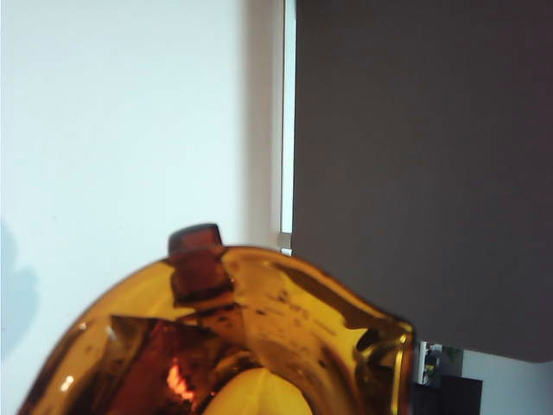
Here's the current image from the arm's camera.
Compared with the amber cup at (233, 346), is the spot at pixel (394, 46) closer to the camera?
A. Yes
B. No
B
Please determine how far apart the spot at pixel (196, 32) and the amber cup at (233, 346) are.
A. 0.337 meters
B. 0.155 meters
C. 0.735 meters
A
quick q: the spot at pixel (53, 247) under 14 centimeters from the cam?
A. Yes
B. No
B
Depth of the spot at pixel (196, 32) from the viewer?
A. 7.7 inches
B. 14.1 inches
B
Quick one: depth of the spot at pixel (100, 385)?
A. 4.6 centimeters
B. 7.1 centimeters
B
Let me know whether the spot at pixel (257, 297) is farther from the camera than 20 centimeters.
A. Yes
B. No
B
